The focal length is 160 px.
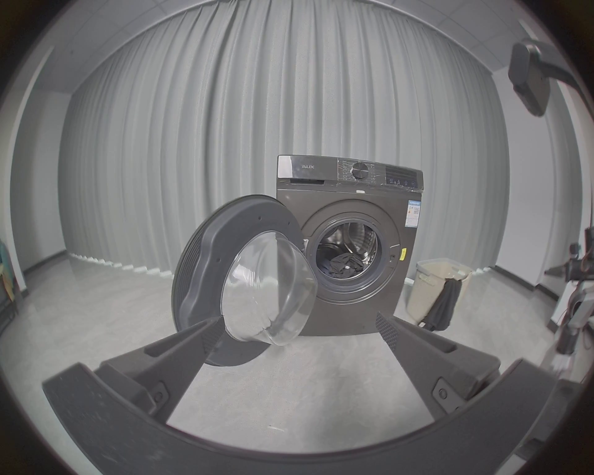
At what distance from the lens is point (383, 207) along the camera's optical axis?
57.1 cm

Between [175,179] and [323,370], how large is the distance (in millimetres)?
1505

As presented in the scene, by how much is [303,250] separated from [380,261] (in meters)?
0.345

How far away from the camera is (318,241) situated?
0.617 meters

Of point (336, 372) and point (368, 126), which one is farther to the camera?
point (368, 126)

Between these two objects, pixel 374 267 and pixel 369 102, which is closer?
pixel 374 267

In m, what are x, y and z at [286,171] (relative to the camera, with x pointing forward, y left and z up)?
(0.539, 0.036, 0.233)

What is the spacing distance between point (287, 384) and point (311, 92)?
1625mm

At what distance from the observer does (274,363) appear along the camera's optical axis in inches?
23.68

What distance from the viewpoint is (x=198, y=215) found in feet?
3.507

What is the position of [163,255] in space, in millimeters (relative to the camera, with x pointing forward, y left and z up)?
(1156, 1173, -157)

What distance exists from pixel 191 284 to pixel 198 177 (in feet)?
3.434

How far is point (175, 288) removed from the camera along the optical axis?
21.6 cm

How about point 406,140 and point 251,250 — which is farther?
point 406,140

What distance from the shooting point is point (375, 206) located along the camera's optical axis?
57.6cm

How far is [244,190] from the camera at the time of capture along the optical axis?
3.460 ft

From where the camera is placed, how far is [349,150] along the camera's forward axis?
3.362 ft

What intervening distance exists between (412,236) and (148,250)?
1928 millimetres

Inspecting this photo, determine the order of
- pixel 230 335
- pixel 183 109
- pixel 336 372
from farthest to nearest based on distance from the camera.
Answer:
pixel 183 109 > pixel 336 372 > pixel 230 335

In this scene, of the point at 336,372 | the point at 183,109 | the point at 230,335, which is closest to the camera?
the point at 230,335

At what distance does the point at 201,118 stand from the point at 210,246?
1.171 m

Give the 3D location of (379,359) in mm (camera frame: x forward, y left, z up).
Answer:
(594, -393, -580)

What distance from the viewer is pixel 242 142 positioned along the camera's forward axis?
0.961 metres
